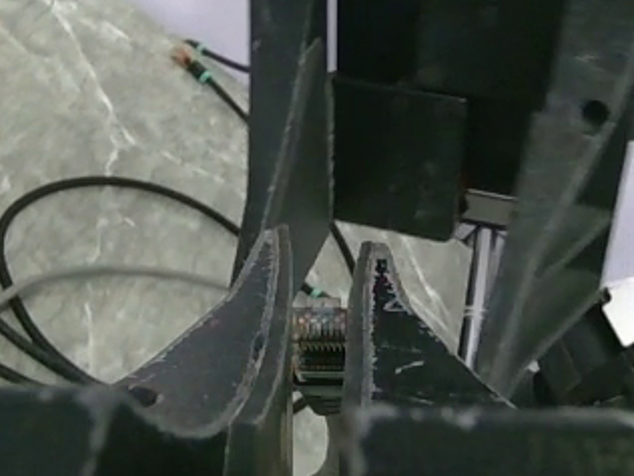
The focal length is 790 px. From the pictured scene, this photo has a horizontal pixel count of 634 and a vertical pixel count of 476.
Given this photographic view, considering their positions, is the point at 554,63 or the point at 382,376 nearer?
the point at 382,376

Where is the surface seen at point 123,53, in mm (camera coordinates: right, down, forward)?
(-170, -163, 692)

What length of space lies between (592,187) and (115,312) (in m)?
0.370

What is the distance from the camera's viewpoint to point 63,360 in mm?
455

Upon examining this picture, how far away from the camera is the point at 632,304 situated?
51.0 centimetres

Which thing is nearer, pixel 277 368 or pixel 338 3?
pixel 277 368

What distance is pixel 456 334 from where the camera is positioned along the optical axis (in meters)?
0.696

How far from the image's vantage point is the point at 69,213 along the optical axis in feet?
1.750

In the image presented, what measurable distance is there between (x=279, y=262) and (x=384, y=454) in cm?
9.6

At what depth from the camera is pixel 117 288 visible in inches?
20.28

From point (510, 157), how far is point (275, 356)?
0.154m

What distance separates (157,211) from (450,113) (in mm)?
397

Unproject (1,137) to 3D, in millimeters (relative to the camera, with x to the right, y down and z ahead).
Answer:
(-216, -69, 546)

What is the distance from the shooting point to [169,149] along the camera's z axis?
2.098ft

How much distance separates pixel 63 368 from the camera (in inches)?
17.77

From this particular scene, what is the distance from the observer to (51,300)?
483mm

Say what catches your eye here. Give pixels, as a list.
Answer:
- plug (311, 352)

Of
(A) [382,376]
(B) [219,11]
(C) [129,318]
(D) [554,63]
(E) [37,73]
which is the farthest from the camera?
(B) [219,11]
